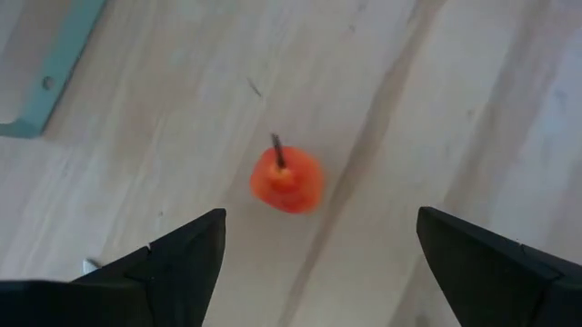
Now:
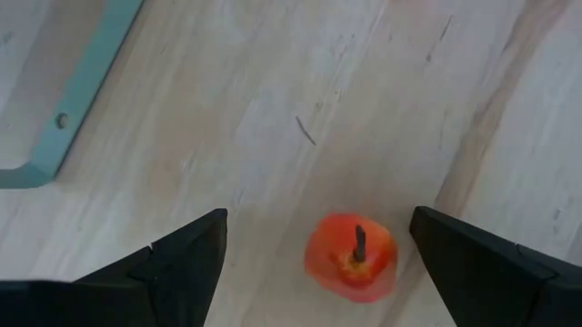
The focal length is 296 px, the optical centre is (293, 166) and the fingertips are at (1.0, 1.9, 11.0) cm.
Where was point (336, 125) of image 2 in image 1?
[277, 83]
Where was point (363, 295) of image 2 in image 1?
[292, 201]
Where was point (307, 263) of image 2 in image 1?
[251, 186]
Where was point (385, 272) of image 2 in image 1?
[307, 183]
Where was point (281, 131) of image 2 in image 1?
[233, 90]
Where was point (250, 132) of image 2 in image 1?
[208, 92]
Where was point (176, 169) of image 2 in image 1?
[148, 125]
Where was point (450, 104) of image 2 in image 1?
[368, 64]
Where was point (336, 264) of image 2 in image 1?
[268, 179]
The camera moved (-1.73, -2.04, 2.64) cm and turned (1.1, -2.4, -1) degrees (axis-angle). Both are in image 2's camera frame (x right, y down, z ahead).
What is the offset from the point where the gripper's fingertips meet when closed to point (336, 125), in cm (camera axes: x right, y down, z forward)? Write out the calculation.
Same point in image 1: (277, 83)
Lens distortion: small
Without the rotation = (277, 83) rotated by (-1.1, 2.4, 1) degrees = (291, 89)
Disparity in x = 291 - 336 = -45 px
Pixels from centre = 291 - 293 = -2 px
Depth = (focal length · move right - pixels from centre · move ahead) / disparity = (296 · (-1.73) - (-2) · 2.64) / (-45) = (-512.08 - (-5.28)) / (-45) = -506.8 / (-45) = 11.3 cm
Right of the camera = (x - centre x) · depth / focal length = (336 - 293) · 11.3 / 296 = 1.6 cm
Down from the camera = (y - centre y) · depth / focal length = (125 - 166) · 11.3 / 296 = -1.6 cm
From the fingertips = (right, down, depth) - fingertips = (1.6, -1.6, 11.3) - (1.0, 1.9, 11.0) = (0.6, -3.5, 0.3) cm
Between the fingers? no
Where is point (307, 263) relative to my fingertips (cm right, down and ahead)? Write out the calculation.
Same point in image 1: (251, 186)
Lens distortion: small
Without the rotation = (251, 186) rotated by (-1.1, 2.4, 1) degrees = (263, 191)
Disparity in y = 191 - 263 = -72 px
Pixels from centre = 191 - 166 = 25 px
Depth = (focal length · move down - pixels from centre · move ahead) / disparity = (296 · (-2.04) - 25 · 2.64) / (-72) = (-603.84 - 66) / (-72) = -669.84 / (-72) = 9.3 cm
Right of the camera = (x - centre x) · depth / focal length = (307 - 293) · 9.3 / 296 = 0.4 cm
Down from the camera = (y - centre y) · depth / focal length = (263 - 166) · 9.3 / 296 = 3.0 cm
From the fingertips = (right, down, depth) - fingertips = (0.4, 3.0, 9.3) - (1.0, 1.9, 11.0) = (-0.6, 1.1, -1.7) cm
Between the fingers? yes
